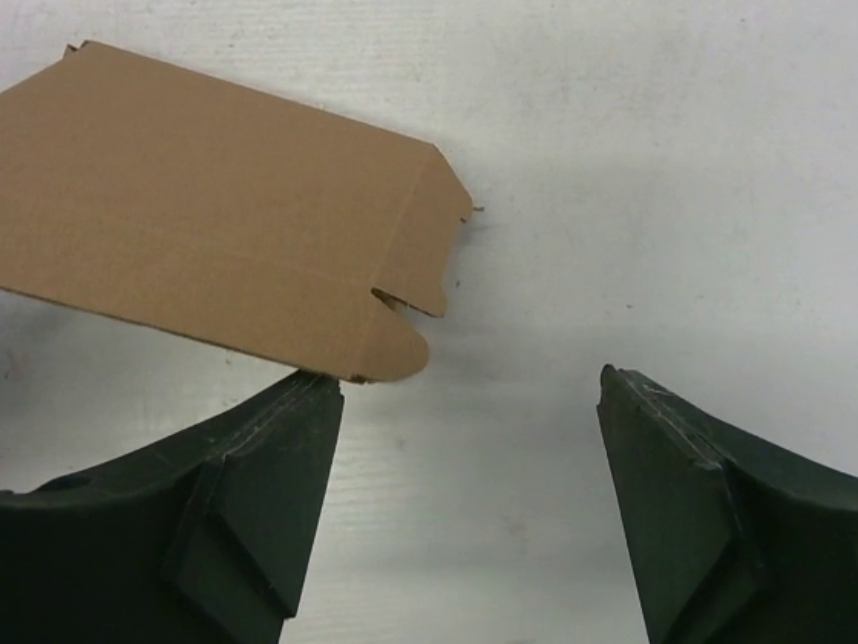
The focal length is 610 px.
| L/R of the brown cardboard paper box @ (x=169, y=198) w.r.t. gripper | left |
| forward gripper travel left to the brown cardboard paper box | 36 millimetres |
